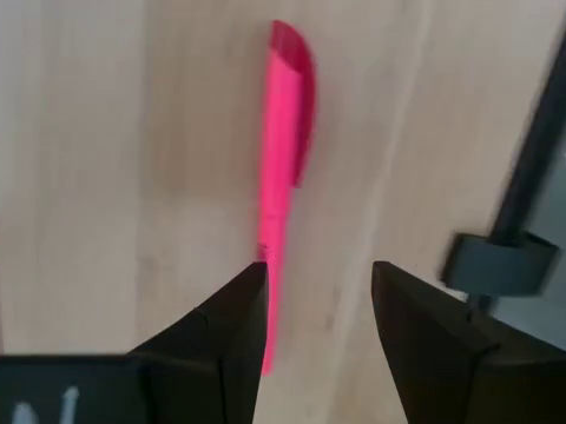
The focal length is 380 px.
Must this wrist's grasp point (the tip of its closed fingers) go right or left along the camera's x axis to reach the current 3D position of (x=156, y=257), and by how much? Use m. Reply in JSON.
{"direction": "left", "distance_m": 0.059}

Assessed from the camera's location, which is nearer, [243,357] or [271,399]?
[243,357]

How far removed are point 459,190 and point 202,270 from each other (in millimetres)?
113

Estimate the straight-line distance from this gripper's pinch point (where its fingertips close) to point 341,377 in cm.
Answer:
10.3

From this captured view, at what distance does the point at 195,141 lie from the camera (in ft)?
0.429

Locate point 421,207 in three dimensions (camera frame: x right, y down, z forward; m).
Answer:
(0.059, -0.002, 0.162)

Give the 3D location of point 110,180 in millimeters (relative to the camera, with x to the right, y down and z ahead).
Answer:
(-58, -11, 129)

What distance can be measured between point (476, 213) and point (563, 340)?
0.383ft

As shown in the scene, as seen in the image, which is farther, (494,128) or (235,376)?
(494,128)

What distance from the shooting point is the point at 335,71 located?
132 mm

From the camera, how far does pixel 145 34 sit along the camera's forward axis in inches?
4.55

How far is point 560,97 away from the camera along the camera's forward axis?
15.6 cm

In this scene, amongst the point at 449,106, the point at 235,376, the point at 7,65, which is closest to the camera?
the point at 235,376

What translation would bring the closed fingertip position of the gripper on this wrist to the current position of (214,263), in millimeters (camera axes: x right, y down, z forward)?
(-39, 0, 40)

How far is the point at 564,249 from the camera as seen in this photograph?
18.8 centimetres

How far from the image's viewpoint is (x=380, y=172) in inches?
5.94

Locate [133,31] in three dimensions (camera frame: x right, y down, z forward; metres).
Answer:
(-0.045, -0.054, 0.115)

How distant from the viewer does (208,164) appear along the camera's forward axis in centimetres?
13.5

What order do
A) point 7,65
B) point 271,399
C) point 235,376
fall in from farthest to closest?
1. point 271,399
2. point 7,65
3. point 235,376

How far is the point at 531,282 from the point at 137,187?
0.607 feet

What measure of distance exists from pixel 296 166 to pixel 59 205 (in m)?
0.081

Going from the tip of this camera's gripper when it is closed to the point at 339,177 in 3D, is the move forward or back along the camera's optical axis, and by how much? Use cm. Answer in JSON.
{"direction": "forward", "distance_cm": 3.8}

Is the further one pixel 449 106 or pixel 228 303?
pixel 449 106

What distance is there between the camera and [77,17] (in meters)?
0.110

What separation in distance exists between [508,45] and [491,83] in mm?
14

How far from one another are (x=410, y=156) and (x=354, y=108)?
3.2 cm

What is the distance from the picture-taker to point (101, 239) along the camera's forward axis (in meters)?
0.136
